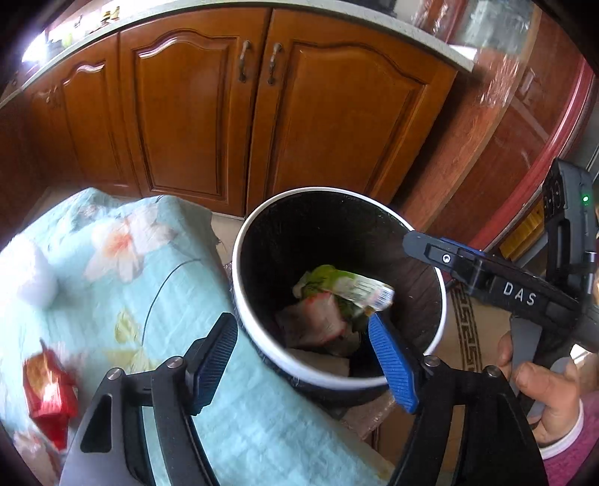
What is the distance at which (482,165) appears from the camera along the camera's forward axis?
0.376 meters

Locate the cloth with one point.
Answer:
(150,284)

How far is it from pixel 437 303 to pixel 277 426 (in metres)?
0.178

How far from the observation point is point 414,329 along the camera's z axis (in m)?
0.210

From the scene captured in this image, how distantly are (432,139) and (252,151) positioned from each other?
0.520m

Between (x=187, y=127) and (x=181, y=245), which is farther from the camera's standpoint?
(x=187, y=127)

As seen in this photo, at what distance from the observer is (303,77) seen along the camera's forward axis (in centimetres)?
40.7

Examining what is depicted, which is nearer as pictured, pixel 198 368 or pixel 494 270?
pixel 198 368

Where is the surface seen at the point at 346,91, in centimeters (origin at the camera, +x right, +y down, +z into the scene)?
(10.0, -37.2, 42.2)

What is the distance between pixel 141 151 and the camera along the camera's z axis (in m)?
0.562

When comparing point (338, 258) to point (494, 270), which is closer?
point (494, 270)

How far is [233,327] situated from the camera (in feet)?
0.344

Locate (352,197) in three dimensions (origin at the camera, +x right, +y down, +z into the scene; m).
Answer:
(0.051, -0.059, 0.232)

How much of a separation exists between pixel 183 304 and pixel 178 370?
0.307 ft

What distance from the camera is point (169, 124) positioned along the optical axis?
19.63 inches

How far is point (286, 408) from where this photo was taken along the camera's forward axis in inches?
4.77

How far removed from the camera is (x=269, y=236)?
0.205 metres

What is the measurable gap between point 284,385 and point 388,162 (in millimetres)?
596

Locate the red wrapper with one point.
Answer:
[49,389]

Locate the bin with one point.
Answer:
[240,284]
